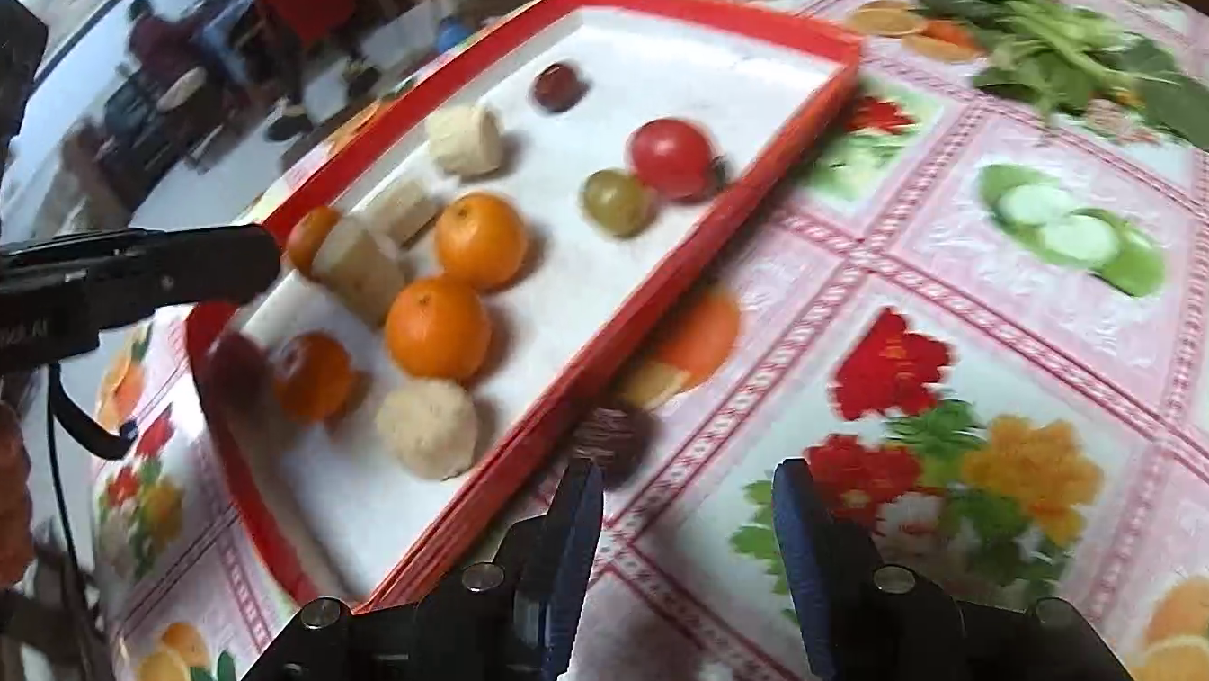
<question>how far away is the red tomato at (672, 155) from the camera in this shot
Say it as you would aloud.</question>
<answer>one hundred eighty-six millimetres</answer>
<question>width of the red tomato at (672, 155)? Say it as you would aloud.</question>
<answer>twenty-eight millimetres</answer>
<question>In the actual world, the red tomato at (672, 155) is how far from the tray at (333, 516)? Say it as you would aloud.</question>
<answer>one hundred seventy-three millimetres</answer>
